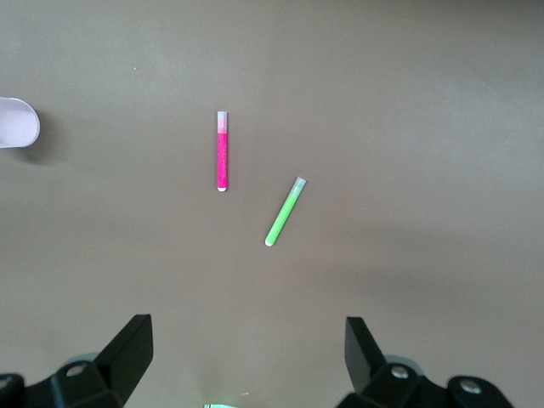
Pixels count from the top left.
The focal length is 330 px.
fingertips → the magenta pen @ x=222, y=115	432 millimeters
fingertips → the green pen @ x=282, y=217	409 millimeters
